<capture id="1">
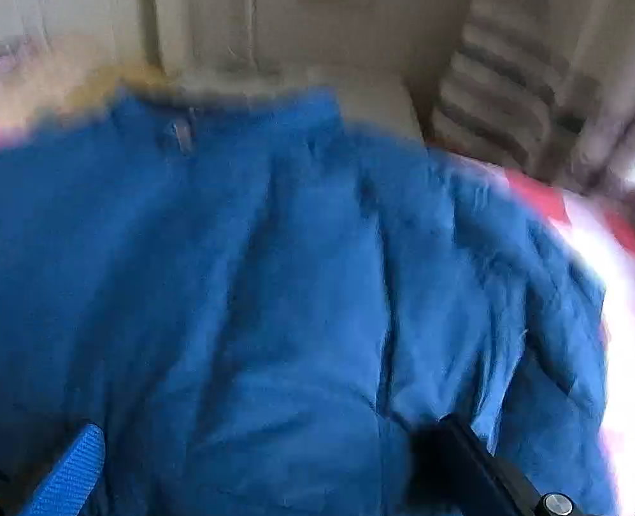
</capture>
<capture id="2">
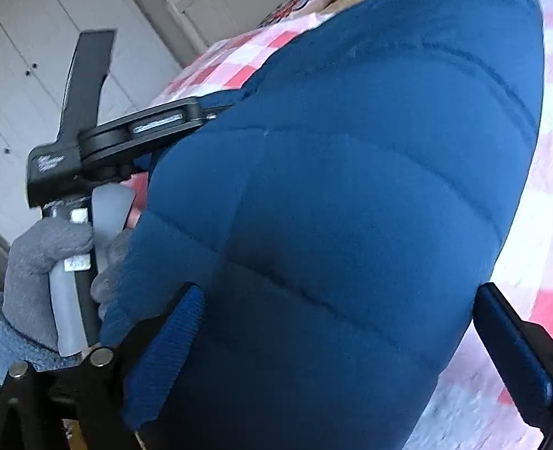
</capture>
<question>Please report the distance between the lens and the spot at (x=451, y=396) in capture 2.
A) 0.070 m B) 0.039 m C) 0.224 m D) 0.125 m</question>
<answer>D) 0.125 m</answer>
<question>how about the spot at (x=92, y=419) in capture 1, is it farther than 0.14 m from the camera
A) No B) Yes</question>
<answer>A) No</answer>
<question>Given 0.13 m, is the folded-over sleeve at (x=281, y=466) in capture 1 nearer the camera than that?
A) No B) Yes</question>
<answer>B) Yes</answer>
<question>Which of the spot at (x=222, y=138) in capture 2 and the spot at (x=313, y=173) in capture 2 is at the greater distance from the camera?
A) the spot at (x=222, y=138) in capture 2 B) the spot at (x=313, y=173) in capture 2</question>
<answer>A) the spot at (x=222, y=138) in capture 2</answer>
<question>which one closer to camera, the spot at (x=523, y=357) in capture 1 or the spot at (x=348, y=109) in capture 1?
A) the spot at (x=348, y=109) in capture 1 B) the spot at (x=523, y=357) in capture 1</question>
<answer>B) the spot at (x=523, y=357) in capture 1</answer>
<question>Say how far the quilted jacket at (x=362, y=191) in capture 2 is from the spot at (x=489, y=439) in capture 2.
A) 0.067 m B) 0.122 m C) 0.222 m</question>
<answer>B) 0.122 m</answer>
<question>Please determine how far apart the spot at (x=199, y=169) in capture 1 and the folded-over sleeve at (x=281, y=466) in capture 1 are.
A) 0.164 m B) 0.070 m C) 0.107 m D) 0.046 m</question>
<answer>A) 0.164 m</answer>
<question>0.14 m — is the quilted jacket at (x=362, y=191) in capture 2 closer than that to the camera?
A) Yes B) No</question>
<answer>A) Yes</answer>
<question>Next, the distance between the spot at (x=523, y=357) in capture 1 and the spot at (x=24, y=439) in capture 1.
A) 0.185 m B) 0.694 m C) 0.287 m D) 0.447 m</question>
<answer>A) 0.185 m</answer>
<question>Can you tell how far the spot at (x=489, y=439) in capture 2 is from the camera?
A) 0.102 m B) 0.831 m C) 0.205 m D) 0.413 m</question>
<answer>A) 0.102 m</answer>
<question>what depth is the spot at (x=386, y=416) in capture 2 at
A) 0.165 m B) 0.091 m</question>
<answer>B) 0.091 m</answer>
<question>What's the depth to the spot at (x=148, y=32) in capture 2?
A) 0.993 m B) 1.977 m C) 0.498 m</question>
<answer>B) 1.977 m</answer>
